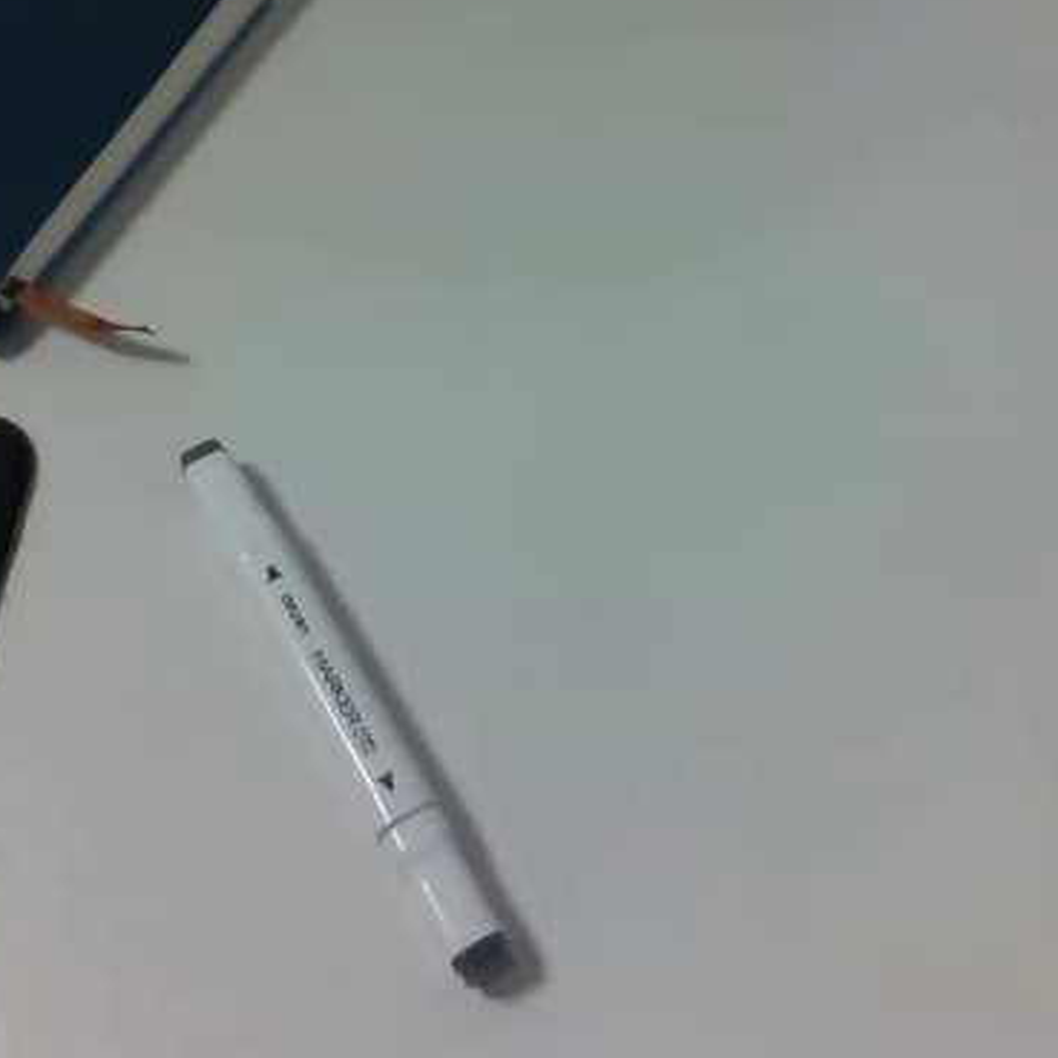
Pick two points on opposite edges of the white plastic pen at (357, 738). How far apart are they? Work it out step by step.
Physical span ≈ 15.2 cm
Endpoints: (189, 450), (497, 979)
Span in pixels = √((497 - 189)² + (979 - 450)²) = 612 px
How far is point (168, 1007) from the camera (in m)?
0.384
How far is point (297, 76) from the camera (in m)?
0.541
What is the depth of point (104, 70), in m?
0.520
